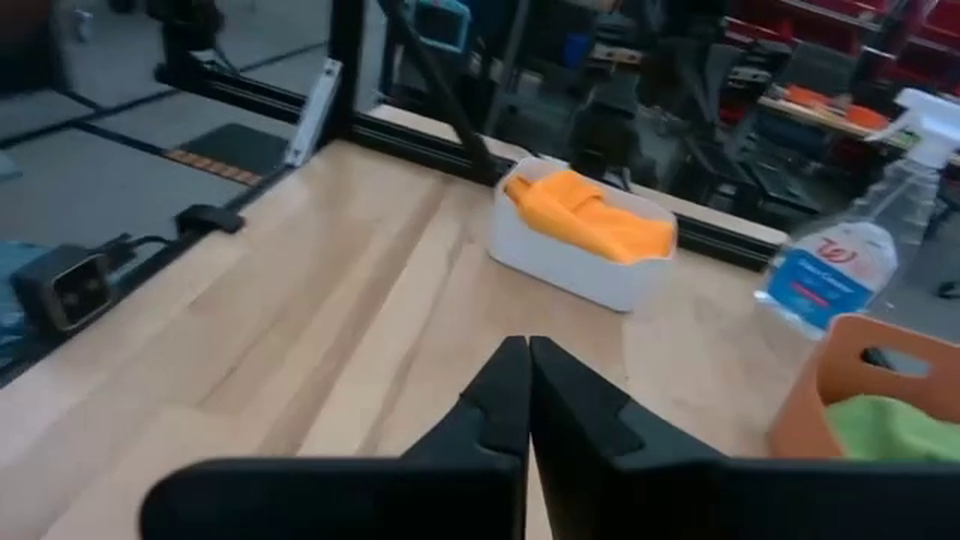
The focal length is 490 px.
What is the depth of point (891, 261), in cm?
51.7
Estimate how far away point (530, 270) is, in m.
0.54
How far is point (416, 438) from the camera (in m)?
0.34
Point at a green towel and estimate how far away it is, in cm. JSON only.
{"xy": [885, 429], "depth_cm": 36.2}
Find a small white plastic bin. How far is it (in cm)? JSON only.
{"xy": [611, 284], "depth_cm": 51.5}
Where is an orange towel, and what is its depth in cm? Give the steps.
Location: (564, 210)
Edges: (512, 179), (665, 256)
Span in pixels = √((665 − 512)² + (256 − 179)²) = 171 px
Physical span ≈ 17.9 cm
Depth = focal length × physical span / span in pixels = 490 × 17.9 / 171 = 51.3 cm
